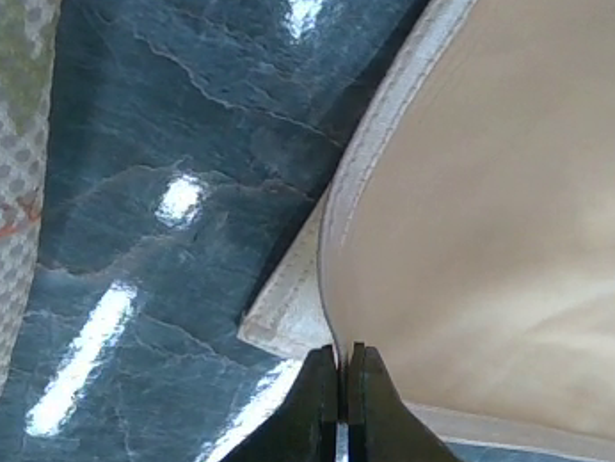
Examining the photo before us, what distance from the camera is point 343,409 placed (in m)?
0.12

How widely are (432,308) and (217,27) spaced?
0.319 feet

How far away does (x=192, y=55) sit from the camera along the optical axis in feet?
0.43

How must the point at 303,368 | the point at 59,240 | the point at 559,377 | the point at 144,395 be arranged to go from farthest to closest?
the point at 559,377 → the point at 144,395 → the point at 59,240 → the point at 303,368

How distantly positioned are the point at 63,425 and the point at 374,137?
114mm

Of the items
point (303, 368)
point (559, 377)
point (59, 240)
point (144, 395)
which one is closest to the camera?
point (303, 368)

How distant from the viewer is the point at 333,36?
135 mm

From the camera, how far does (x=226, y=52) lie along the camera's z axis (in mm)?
133

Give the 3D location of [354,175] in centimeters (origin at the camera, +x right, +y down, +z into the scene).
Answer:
(1.1, -1.2, 15.6)

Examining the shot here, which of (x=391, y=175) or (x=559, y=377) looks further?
(x=559, y=377)

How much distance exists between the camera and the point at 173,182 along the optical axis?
0.485ft

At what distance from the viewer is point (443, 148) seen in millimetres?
157

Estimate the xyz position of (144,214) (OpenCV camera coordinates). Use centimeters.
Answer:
(-3.4, -0.3, 15.1)

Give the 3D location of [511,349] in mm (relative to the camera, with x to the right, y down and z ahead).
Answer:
(61, 36, 205)

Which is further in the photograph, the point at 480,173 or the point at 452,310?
the point at 452,310

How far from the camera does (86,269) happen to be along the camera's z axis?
15.7 cm

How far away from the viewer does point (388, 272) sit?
178mm

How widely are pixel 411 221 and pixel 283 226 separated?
0.104 ft

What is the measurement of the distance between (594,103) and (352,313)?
0.255ft

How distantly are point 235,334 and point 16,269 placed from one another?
0.249 feet

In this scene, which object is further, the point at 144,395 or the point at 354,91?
the point at 144,395

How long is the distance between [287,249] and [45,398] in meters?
0.07

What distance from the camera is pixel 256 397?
0.639 feet
